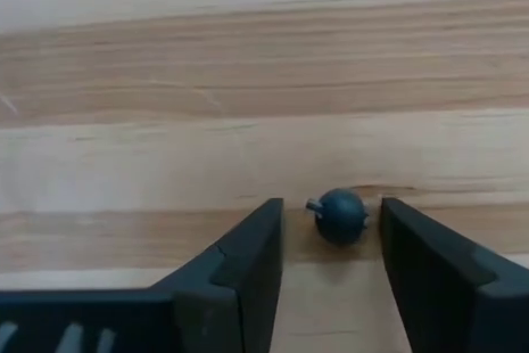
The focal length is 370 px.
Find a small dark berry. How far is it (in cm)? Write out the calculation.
Position in the image: (341, 216)
Endpoints: (328, 191), (353, 242)
Size in pixels = sqrt((353 - 328)^2 + (242 - 191)^2) = 57 px
Physical size ≈ 1.6 cm
Depth = focal length * physical size / size in pixels = 370 * 1.6 / 57 = 10.4 cm
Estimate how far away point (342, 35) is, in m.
0.11
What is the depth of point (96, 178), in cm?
11.4
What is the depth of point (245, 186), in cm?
11.3
